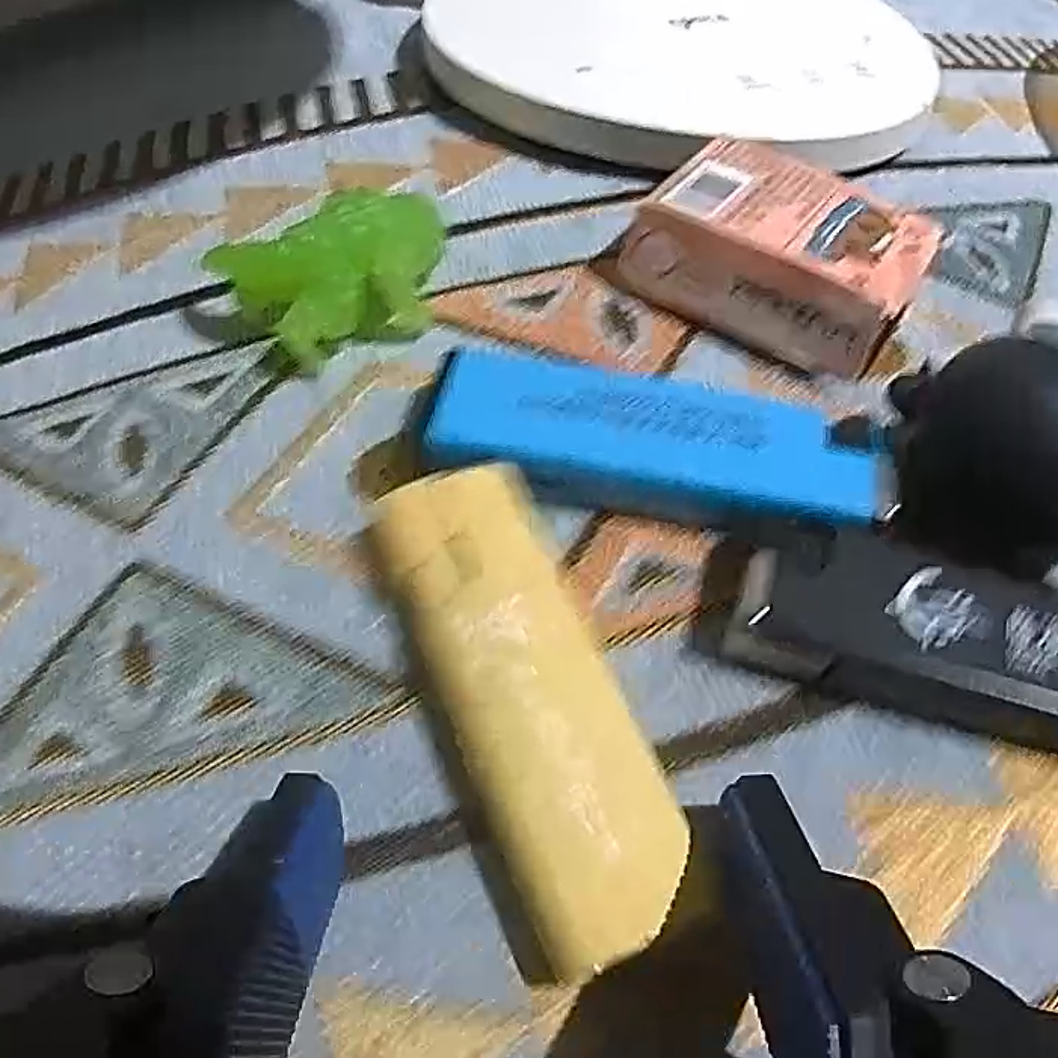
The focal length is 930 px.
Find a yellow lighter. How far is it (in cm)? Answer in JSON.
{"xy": [586, 820], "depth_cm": 11.7}
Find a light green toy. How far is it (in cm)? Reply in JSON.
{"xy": [343, 275], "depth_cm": 16.8}
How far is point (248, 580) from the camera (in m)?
0.148
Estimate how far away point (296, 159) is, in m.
0.219
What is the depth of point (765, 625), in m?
0.132
